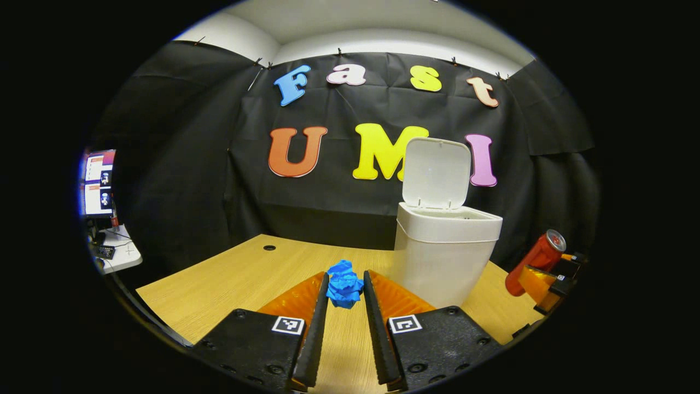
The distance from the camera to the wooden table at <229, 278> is 332 mm.
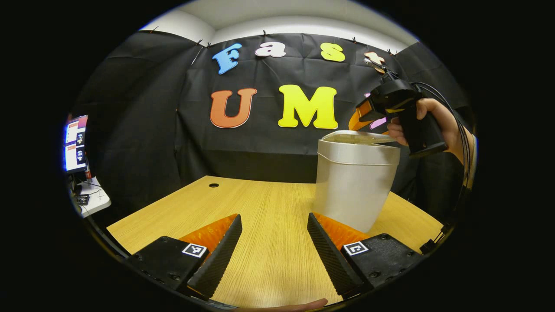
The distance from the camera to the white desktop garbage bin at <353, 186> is 246 mm.
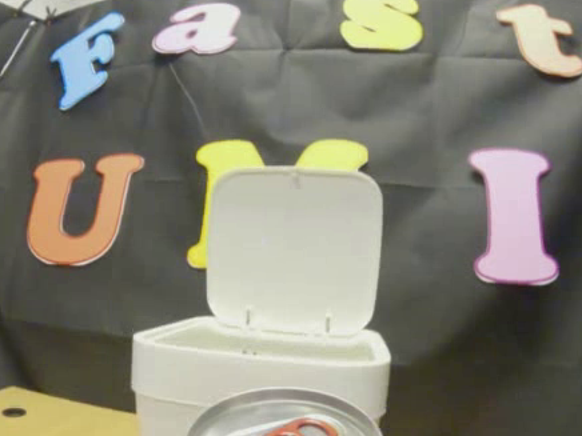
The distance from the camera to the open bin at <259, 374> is 266 mm.
